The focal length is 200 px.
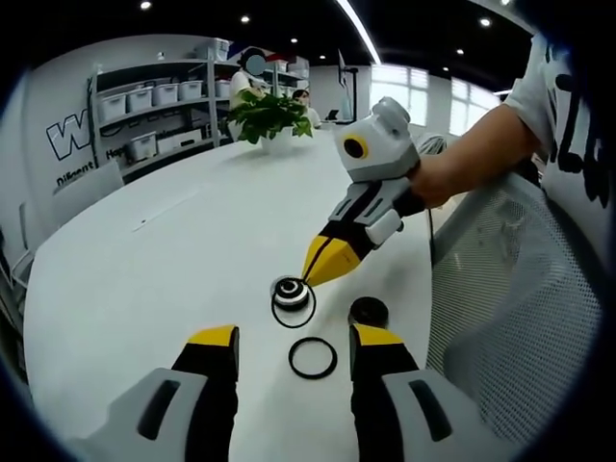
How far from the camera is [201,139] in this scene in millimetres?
2229

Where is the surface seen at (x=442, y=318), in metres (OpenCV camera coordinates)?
(0.189, 0.113, 0.213)

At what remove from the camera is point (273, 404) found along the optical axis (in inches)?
5.06

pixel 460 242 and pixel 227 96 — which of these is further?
pixel 227 96

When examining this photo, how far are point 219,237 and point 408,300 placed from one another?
0.307 meters

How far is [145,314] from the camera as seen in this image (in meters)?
0.191

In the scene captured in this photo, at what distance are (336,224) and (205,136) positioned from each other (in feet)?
9.413

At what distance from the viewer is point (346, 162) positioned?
8.18 inches

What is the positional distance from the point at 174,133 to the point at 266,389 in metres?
3.017

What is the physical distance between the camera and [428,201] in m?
0.203

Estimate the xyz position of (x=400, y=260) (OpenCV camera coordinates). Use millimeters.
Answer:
(147, 39, 281)

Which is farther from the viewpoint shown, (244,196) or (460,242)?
(244,196)

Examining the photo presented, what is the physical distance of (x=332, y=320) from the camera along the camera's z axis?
20.5 cm

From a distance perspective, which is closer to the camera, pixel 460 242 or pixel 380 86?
pixel 460 242

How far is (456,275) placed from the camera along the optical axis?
233 mm

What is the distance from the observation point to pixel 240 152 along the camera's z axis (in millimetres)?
941

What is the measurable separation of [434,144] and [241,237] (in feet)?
3.628
